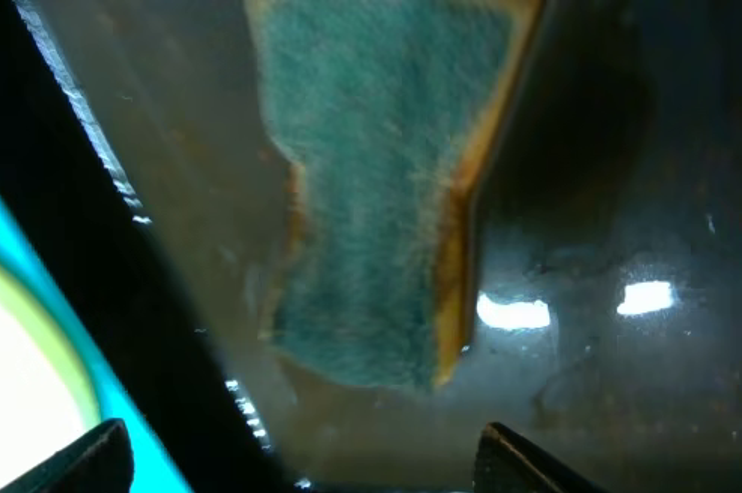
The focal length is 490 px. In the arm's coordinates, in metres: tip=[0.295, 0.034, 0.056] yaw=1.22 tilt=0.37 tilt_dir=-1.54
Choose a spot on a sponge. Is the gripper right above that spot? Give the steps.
Sponge: at (374, 196)
Spot straight below the gripper: (345, 346)
Offset right in the picture ≈ 0.003 m
Offset up in the picture ≈ 0.041 m
Picture right, in the arm's axes = (cos(yaw), sin(yaw)) = (cos(1.22), sin(1.22)) = (0.344, 0.939)
Picture up, in the arm's axes = (-sin(yaw), cos(yaw)) = (-0.939, 0.344)
Move = offset right * picture right + offset up * picture up = 0.003 * (0.344, 0.939) + 0.041 * (-0.939, 0.344) = (-0.037, 0.017) m
Goal = tip + move = (0.295, 0.034) + (-0.037, 0.017) = (0.258, 0.051) m
Distance to move = sqrt((-0.037)^2 + 0.017^2) = 0.041 m
Lined up (within 0.02 m)? 0.041 >= 0.02, so no
